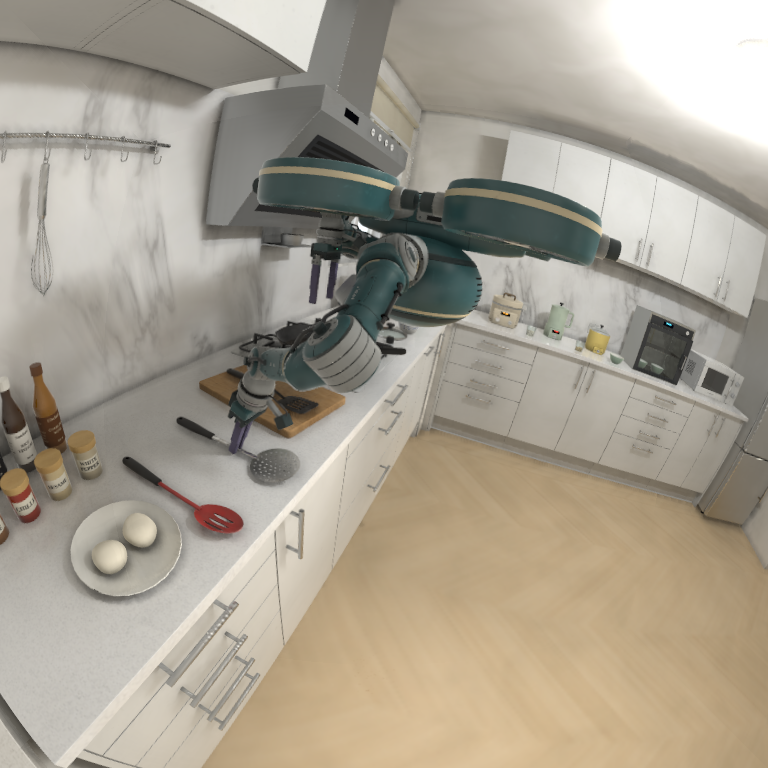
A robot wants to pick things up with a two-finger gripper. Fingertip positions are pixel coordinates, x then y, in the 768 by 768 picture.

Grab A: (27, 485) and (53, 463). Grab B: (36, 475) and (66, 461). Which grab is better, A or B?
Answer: B

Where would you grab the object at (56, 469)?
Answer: [[35, 478], [68, 463]]

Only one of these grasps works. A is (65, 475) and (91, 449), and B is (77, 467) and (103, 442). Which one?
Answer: B

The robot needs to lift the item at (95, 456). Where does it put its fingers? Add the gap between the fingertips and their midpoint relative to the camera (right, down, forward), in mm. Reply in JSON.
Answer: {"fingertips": [[68, 457], [101, 445]], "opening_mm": 80, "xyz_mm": [-588, 133, 522]}

